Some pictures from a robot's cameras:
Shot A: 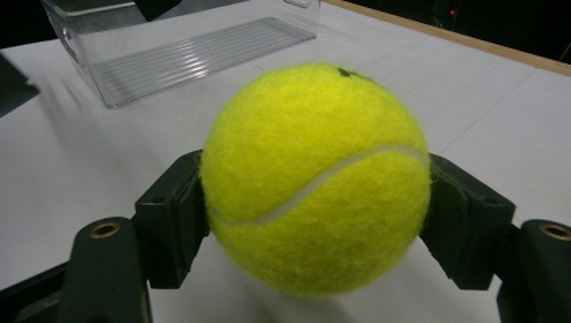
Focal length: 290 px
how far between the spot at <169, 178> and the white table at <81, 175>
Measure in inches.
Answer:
5.4
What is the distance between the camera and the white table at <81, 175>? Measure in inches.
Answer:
7.0
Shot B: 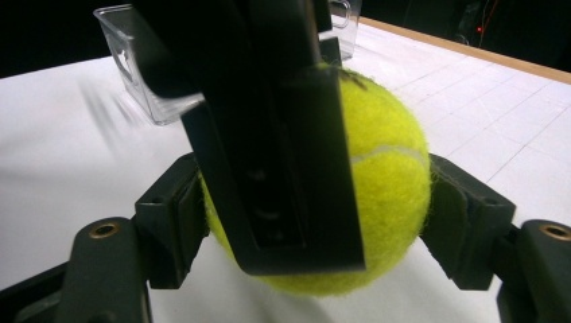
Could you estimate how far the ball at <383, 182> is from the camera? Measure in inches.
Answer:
2.1
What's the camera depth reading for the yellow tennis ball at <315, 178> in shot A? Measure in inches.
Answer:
2.1
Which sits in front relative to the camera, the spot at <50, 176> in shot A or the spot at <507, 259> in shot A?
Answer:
spot at <507, 259> in shot A
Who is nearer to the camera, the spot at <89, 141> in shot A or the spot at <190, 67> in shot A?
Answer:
spot at <89, 141> in shot A
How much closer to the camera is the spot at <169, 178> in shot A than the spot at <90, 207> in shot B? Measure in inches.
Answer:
3.8
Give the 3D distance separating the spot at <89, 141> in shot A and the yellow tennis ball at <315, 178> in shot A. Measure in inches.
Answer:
8.0
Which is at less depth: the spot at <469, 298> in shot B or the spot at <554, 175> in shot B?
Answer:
spot at <469, 298> in shot B
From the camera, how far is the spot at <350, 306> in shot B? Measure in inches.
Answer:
5.2
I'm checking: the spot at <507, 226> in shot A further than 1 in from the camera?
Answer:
yes
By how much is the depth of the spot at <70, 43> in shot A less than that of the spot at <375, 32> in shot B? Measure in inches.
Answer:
8.4
